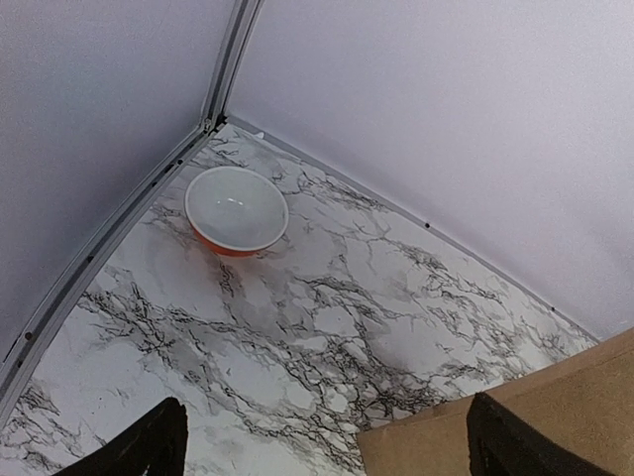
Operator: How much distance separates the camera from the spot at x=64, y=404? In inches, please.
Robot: About 9 inches.
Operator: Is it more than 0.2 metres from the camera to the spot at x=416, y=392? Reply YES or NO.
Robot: YES.
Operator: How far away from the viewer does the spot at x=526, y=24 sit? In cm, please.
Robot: About 32 centimetres.
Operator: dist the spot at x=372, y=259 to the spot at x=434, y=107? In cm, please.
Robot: About 25 centimetres.
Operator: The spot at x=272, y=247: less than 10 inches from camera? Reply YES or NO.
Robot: NO.
